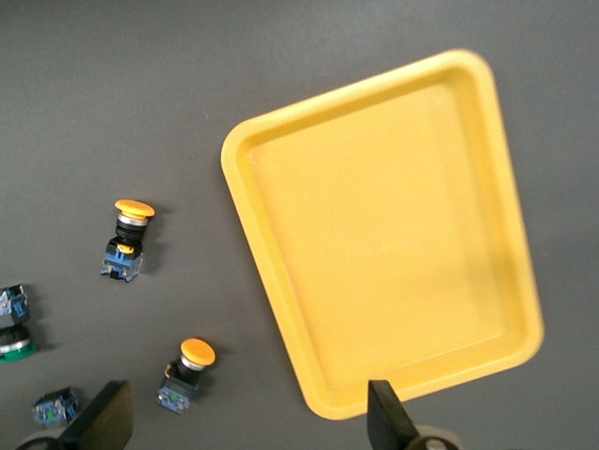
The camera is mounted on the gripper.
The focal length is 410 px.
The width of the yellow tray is 0.267 m.
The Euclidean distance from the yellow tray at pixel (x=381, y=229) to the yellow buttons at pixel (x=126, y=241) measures 0.264 m.
